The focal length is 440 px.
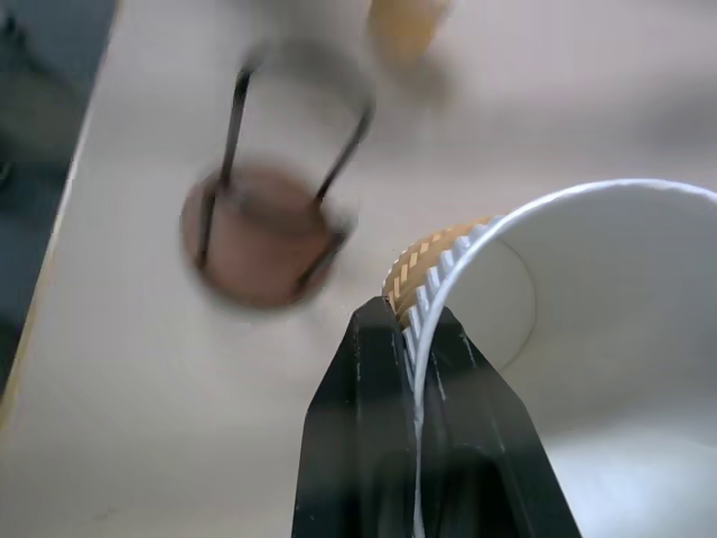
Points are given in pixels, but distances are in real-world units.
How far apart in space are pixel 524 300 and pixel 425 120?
0.904 ft

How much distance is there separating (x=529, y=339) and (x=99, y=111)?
0.30m

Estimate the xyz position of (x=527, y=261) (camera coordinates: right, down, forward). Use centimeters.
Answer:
(5.1, -0.2, 12.9)

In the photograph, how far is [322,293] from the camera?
0.981 feet

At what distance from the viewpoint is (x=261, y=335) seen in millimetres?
280

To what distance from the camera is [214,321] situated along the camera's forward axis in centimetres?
27.3

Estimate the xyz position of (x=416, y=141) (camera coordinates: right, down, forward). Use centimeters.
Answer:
(5.3, -10.5, 36.5)

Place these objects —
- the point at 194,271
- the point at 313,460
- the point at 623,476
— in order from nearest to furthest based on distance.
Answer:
the point at 313,460, the point at 623,476, the point at 194,271

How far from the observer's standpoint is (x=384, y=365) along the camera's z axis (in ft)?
0.21

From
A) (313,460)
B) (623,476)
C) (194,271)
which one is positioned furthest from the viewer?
(194,271)

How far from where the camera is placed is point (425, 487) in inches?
2.49

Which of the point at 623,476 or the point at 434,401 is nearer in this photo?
the point at 434,401

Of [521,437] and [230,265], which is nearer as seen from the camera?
[521,437]

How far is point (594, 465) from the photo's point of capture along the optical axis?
0.12 m

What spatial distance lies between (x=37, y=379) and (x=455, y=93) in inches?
14.88

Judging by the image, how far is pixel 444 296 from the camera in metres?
0.07

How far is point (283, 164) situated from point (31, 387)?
0.20m

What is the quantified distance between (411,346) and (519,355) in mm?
85

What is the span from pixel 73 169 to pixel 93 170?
0.46 inches

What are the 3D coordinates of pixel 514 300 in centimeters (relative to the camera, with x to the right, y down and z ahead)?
(5.0, 1.0, 13.6)

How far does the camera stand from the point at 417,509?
0.06 m

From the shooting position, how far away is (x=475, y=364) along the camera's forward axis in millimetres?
66
